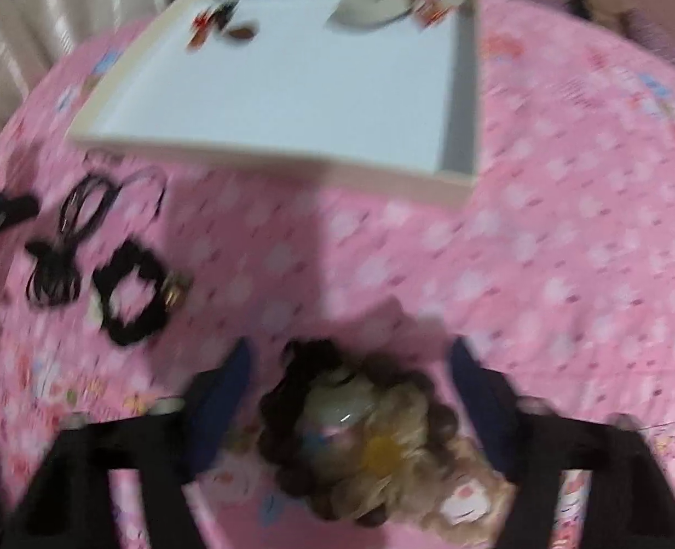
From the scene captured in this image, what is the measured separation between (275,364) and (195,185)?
5.15 inches

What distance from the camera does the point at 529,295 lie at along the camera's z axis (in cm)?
16.2

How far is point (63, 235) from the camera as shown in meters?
0.208

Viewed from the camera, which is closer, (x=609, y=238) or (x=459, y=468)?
(x=459, y=468)

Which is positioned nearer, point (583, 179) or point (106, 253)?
point (583, 179)

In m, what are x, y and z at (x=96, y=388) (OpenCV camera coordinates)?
(-0.161, 0.079, 0.174)

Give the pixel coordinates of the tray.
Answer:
(260, 147)

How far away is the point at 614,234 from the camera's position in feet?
0.523

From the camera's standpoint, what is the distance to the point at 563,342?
5.97 inches

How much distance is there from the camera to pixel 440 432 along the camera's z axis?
0.131 metres

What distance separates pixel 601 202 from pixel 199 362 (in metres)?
0.265

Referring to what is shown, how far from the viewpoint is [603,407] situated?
0.442ft

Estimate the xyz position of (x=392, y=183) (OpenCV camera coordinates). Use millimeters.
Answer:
(29, -47, 170)

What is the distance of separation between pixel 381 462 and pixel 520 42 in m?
0.327

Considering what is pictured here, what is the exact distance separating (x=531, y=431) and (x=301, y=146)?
7.85 inches

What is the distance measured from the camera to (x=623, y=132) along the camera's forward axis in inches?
6.78

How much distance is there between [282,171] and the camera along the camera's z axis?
0.623 feet
